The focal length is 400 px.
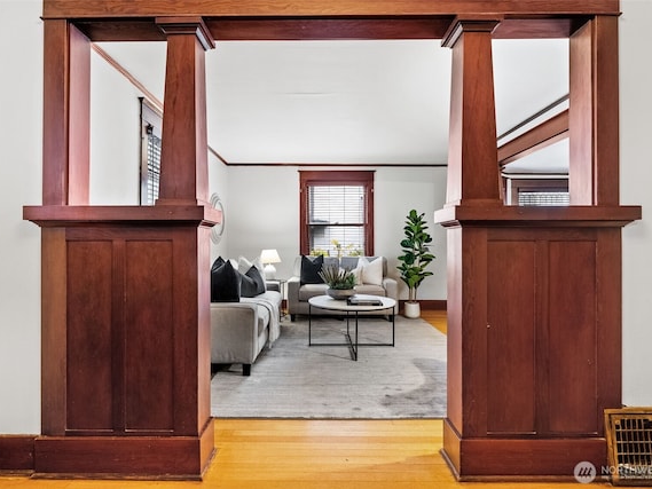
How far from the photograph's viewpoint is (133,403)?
187 cm

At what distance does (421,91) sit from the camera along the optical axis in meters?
3.70

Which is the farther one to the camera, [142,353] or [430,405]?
[430,405]

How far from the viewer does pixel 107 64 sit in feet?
9.79

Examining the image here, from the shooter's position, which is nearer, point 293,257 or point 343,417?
point 343,417

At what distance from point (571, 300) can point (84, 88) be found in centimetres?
264

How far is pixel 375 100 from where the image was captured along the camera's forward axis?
3921 millimetres

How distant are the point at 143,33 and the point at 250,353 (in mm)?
2411

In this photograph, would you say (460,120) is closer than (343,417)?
Yes

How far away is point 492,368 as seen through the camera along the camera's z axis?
1910mm

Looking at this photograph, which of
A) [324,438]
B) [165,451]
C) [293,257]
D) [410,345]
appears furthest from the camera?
[293,257]

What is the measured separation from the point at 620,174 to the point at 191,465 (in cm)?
245

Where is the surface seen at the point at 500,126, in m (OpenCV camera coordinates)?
(2.06, -1.40, 4.82)

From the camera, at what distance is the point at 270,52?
2.90m

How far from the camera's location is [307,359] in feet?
12.7

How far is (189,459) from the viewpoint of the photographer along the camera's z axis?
6.07ft

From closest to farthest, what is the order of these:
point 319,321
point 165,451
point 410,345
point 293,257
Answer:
point 165,451
point 410,345
point 319,321
point 293,257

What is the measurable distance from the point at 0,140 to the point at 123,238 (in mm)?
792

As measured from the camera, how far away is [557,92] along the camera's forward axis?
3732 mm

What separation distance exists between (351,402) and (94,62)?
3.03 metres

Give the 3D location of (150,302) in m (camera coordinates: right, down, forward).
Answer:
(-0.84, 0.28, 1.88)

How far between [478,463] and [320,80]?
118 inches

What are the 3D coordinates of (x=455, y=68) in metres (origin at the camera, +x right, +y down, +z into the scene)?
(0.65, -0.89, 2.03)
